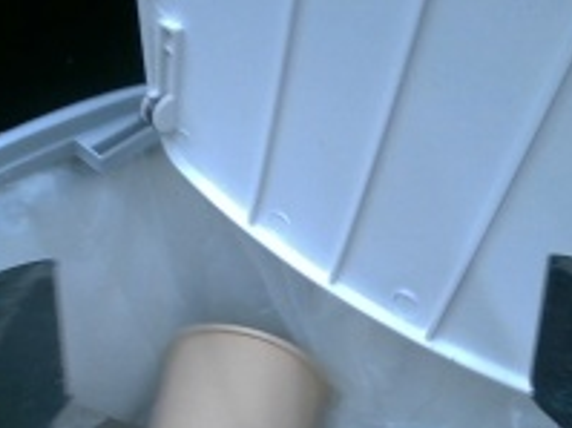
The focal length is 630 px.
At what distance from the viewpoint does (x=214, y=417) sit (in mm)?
226

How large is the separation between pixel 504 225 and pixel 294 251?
0.219ft

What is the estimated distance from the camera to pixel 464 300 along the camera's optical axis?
0.165 m

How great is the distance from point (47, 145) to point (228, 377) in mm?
109

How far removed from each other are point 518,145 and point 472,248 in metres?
0.029

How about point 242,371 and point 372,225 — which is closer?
point 372,225

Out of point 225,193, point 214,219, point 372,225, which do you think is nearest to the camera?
point 372,225

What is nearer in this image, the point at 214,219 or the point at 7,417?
the point at 7,417

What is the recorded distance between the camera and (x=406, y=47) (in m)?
0.147

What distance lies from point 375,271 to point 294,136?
4.4 cm

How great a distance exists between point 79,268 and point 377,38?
0.418ft

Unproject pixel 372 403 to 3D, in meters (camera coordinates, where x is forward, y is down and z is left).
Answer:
(0.231, 0.071, -0.032)

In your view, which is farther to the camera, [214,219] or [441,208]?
[214,219]

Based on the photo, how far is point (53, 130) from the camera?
0.184 meters

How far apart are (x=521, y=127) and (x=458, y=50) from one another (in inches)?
0.85

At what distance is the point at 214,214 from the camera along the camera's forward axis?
0.227 m

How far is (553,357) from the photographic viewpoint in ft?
0.311

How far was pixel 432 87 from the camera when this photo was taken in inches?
5.80

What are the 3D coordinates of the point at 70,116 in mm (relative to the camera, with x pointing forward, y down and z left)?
(188, -30, 66)

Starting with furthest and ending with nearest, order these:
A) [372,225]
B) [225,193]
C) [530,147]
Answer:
[225,193] > [372,225] > [530,147]

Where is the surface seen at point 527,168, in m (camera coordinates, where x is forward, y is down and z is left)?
(0.142, -0.010, -0.053)

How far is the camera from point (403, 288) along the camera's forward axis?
175 mm

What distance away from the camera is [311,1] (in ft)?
0.512
